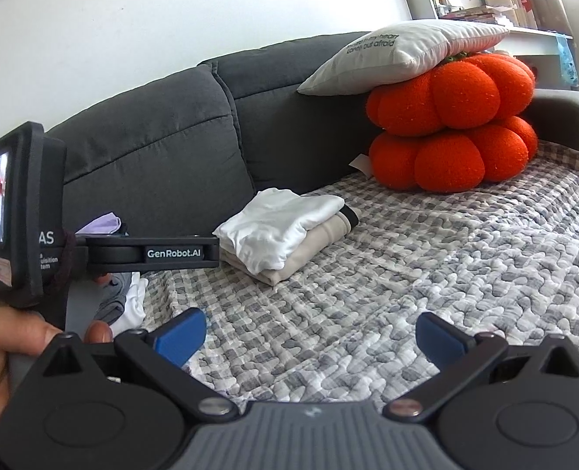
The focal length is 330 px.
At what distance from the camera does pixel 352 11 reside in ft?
3.328

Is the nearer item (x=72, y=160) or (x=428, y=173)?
(x=428, y=173)

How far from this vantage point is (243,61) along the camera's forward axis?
2.634 ft

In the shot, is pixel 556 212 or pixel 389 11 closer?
pixel 556 212

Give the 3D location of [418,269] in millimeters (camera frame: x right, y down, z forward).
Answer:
(158, 42, 374)

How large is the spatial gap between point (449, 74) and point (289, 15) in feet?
2.394

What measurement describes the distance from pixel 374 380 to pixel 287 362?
0.335ft

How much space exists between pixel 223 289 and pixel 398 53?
1.563 feet

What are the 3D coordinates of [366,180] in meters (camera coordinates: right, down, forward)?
(0.176, -0.125, 0.727)

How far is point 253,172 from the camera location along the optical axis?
769 mm

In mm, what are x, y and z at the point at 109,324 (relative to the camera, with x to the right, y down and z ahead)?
(-286, 140, 446)

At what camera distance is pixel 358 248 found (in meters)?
0.477

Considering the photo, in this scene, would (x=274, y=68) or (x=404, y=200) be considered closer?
(x=404, y=200)

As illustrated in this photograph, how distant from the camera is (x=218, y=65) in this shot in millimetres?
816

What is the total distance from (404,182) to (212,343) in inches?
17.16

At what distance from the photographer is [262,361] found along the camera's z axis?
1.060ft

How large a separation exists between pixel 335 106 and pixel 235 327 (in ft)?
1.975

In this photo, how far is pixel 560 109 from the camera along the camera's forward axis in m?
0.469

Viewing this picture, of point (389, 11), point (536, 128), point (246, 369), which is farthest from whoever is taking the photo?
point (389, 11)

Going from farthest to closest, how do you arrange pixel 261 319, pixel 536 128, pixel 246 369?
pixel 536 128 → pixel 261 319 → pixel 246 369

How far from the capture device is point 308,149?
0.771 metres

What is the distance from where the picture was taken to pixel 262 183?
0.774 metres

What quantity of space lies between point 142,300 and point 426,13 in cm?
145.7
